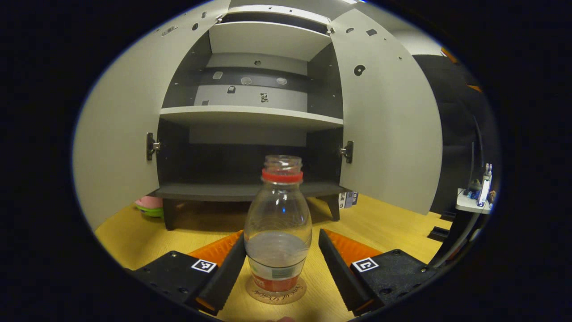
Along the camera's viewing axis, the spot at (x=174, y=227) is 25.2 cm out.
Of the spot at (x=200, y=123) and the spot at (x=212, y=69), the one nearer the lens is the spot at (x=200, y=123).
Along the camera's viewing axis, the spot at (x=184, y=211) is 33.9 cm out.
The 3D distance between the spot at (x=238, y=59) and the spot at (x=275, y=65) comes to 18.0 cm.
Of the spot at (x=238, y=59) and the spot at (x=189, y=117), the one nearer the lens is the spot at (x=189, y=117).
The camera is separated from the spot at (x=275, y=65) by 51.8 cm.
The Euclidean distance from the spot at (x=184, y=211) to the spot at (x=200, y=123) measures 31.3 cm.
